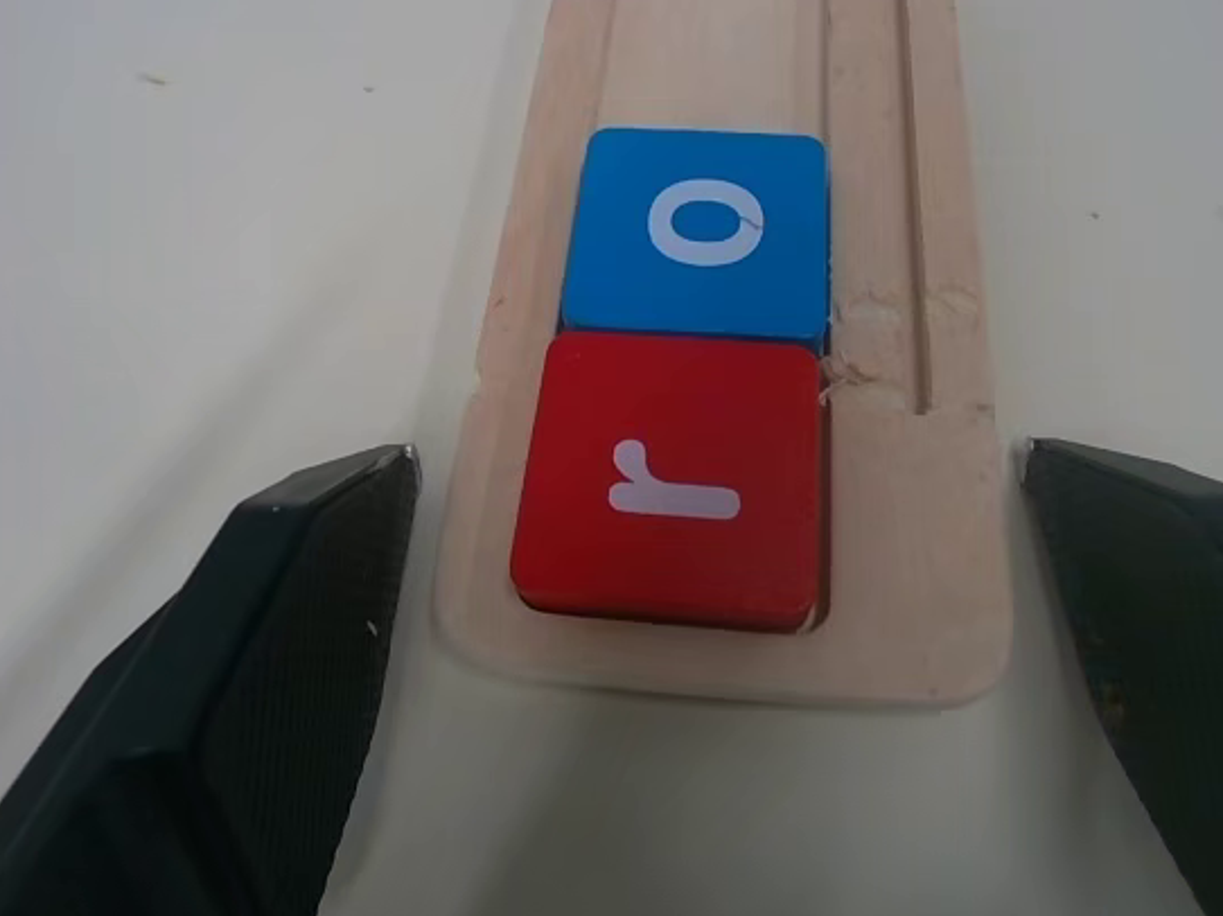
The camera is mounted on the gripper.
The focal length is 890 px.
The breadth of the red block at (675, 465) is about 3 cm.
